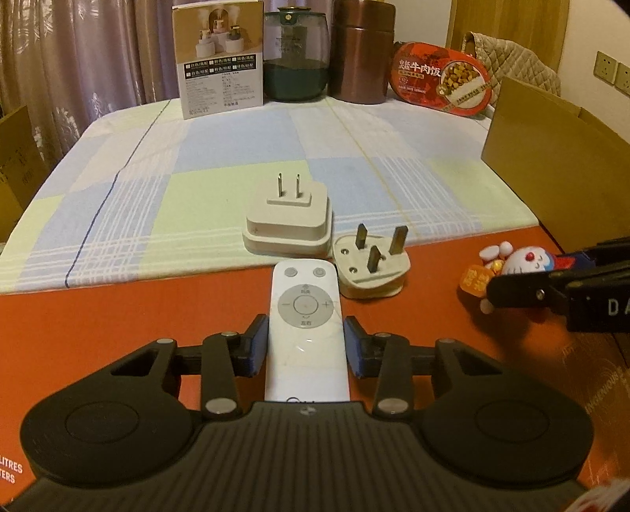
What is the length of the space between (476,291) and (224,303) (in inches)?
6.37

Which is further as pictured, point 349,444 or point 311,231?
point 311,231

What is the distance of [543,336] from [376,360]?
0.167 meters

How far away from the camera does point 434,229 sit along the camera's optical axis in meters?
0.235

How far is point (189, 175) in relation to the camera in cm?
28.2

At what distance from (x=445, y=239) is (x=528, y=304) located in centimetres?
11.5

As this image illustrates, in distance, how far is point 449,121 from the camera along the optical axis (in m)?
0.445

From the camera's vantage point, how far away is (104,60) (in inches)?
34.25

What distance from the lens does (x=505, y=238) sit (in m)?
0.236

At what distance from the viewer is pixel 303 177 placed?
0.927 feet

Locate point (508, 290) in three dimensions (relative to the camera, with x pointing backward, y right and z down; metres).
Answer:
(-0.133, 0.109, 0.021)

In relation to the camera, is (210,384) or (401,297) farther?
(401,297)

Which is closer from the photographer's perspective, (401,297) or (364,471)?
(364,471)

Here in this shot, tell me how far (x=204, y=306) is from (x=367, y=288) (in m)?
0.103

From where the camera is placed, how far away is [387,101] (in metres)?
0.486

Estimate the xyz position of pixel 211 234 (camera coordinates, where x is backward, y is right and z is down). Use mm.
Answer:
(-224, -76, -13)

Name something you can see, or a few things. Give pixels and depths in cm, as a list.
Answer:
- checked cloth [236, 150]: 32.0 cm
- white remote control [305, 327]: 14.9 cm

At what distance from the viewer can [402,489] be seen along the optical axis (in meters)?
0.036
